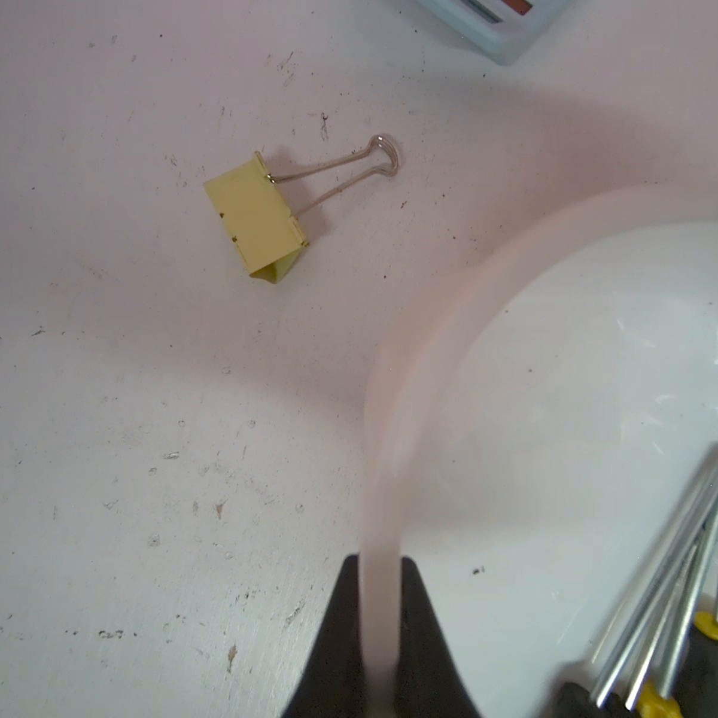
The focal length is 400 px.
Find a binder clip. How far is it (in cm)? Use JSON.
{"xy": [262, 225], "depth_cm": 19.3}
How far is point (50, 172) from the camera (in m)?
0.228
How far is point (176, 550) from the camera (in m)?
0.197
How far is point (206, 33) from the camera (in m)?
0.236
